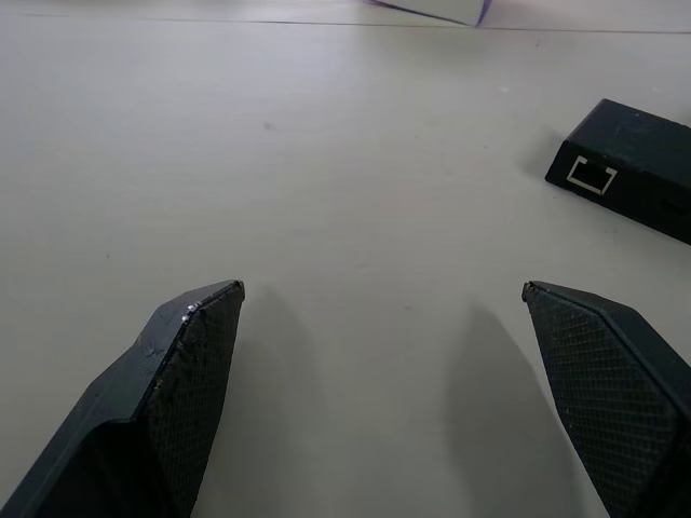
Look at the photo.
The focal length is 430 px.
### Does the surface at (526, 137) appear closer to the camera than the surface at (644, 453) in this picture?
No.

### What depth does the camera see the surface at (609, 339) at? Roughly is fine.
Depth: 7 centimetres.

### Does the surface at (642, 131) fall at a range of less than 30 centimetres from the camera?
Yes.

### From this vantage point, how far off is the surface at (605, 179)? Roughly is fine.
14 centimetres from the camera.

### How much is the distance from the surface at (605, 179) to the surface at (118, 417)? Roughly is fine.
That's roughly 15 centimetres.

